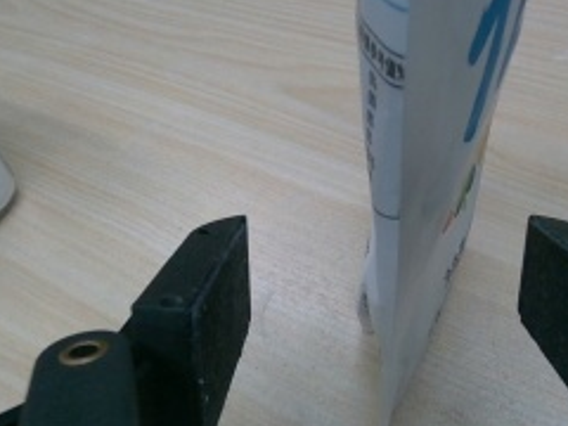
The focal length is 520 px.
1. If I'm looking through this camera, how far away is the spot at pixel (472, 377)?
About 14.6 centimetres.
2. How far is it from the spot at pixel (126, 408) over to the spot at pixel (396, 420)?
About 10.4 centimetres.
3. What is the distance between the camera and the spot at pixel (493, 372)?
About 14.6 centimetres.
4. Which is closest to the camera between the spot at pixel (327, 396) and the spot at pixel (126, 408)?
The spot at pixel (126, 408).
